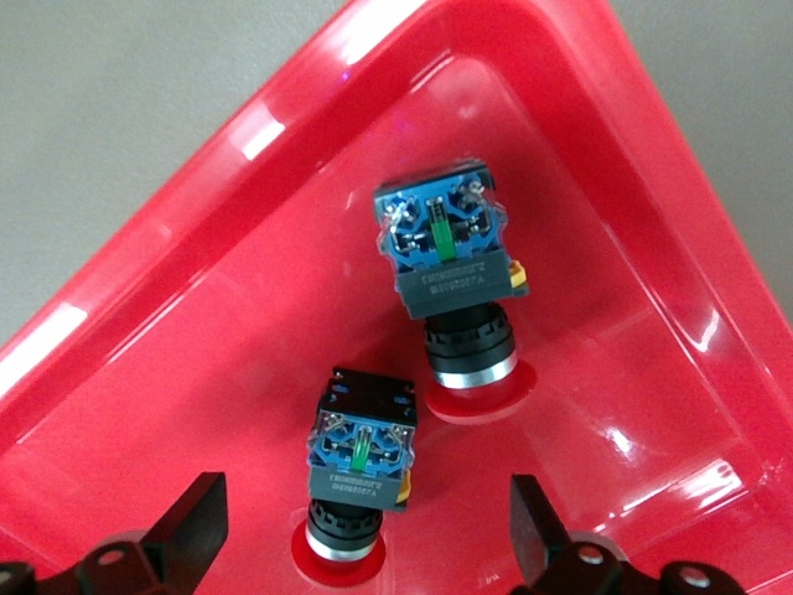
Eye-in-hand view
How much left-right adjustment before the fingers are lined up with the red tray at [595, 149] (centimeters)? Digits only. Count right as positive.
6.6

